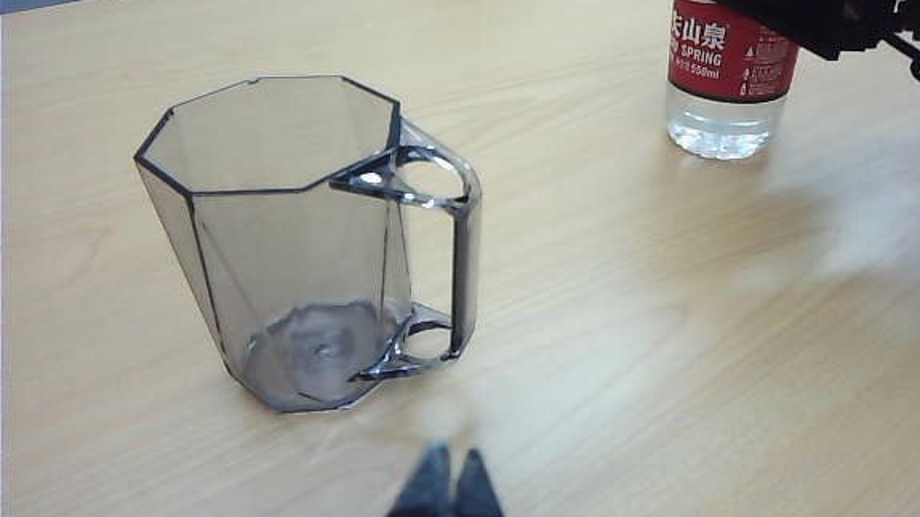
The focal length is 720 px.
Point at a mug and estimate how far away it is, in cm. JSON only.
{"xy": [306, 247], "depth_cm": 22.3}
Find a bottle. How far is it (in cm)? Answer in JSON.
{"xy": [728, 55], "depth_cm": 37.3}
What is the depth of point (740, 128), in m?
0.40
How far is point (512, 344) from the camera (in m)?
0.29
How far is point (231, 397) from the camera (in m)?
0.27
